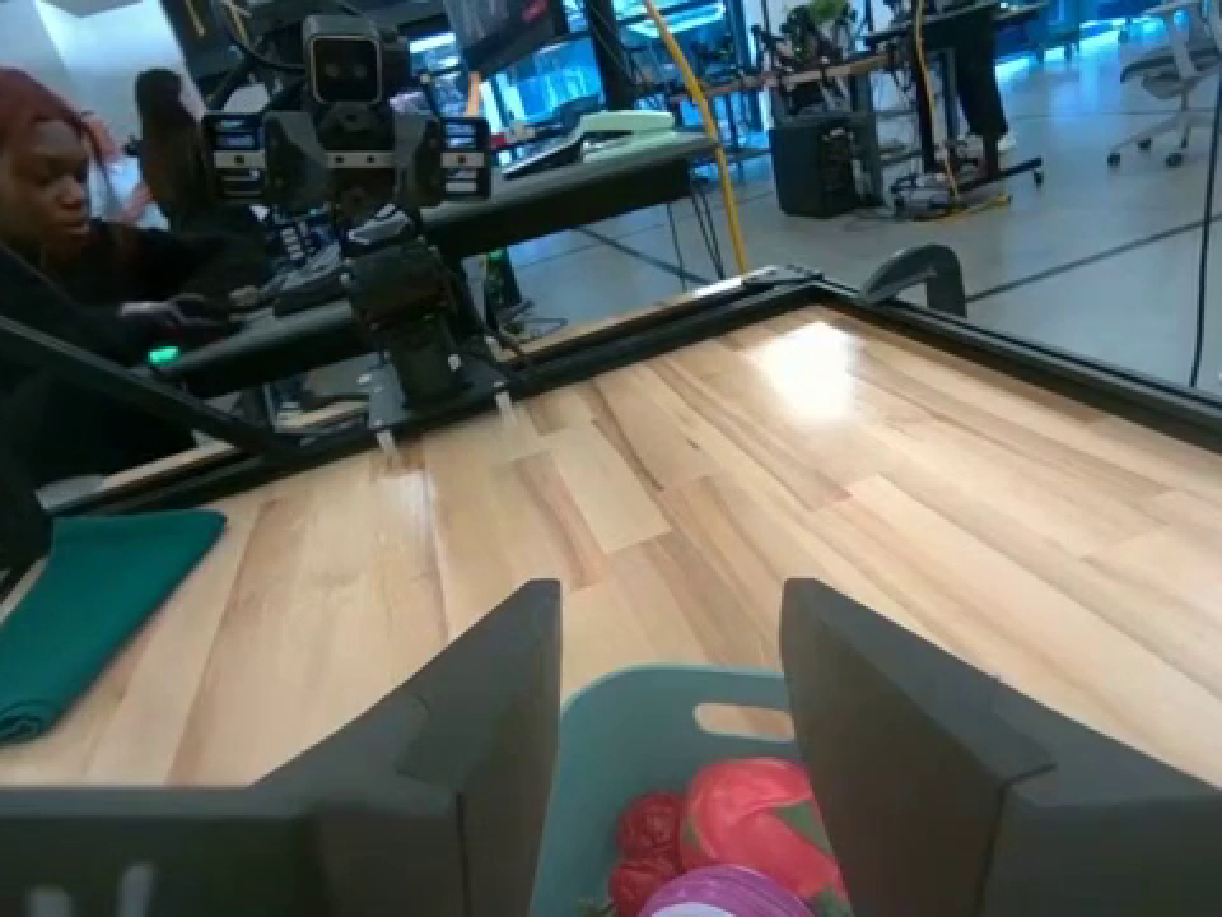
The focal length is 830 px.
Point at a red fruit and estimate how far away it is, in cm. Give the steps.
Position in the image: (647, 826)
Opposite edges: (646, 856), (653, 793)
Size in the image = sqrt((653 - 646)^2 + (856 - 793)^2) = 63 px
True size: about 2.1 cm
Depth = focal length * true size / size in the image = 830 * 2.1 / 63 = 27.7 cm
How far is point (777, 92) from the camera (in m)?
5.428
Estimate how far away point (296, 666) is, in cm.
43.6
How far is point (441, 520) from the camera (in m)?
0.555
